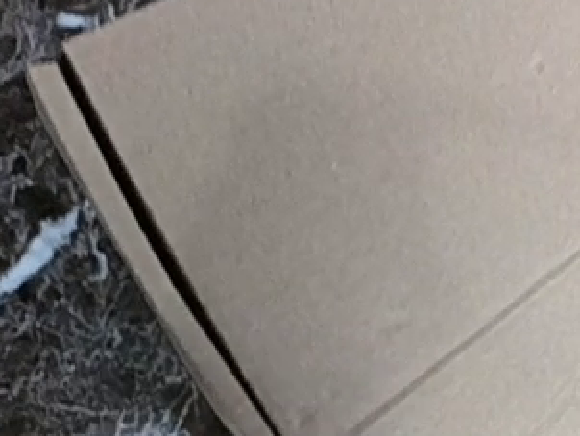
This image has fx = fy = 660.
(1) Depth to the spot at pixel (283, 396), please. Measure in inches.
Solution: 4.6
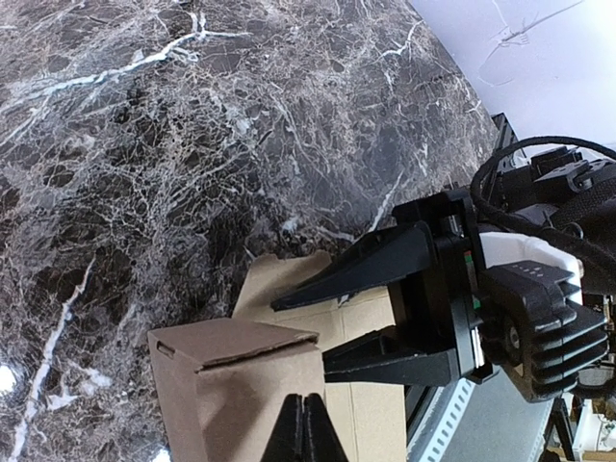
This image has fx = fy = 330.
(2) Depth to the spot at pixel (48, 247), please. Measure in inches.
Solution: 5.9
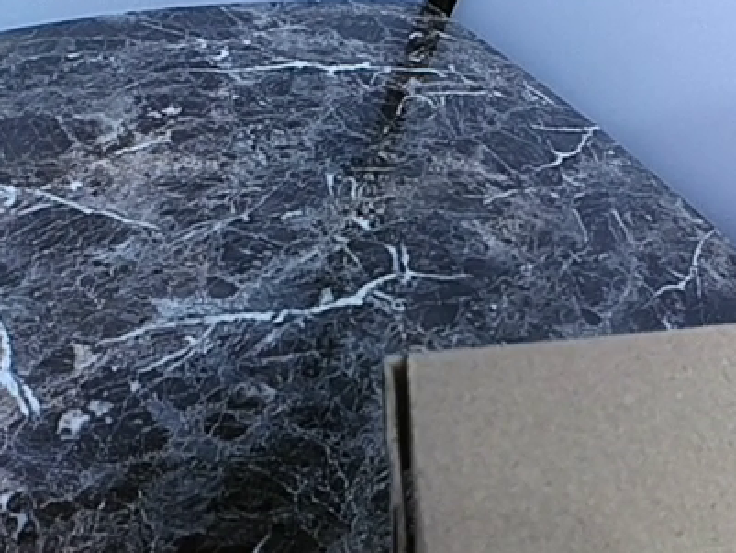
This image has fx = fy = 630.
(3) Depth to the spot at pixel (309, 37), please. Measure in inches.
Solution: 23.1
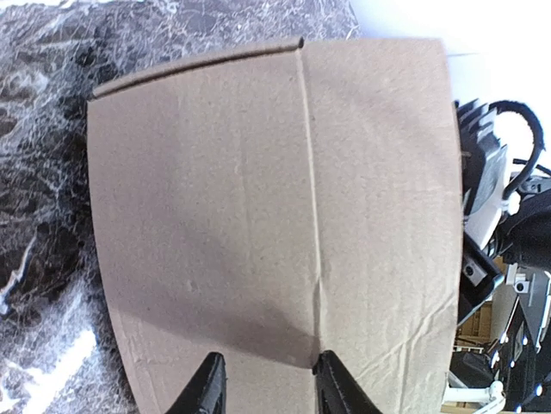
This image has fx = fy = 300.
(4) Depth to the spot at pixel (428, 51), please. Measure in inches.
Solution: 3.1
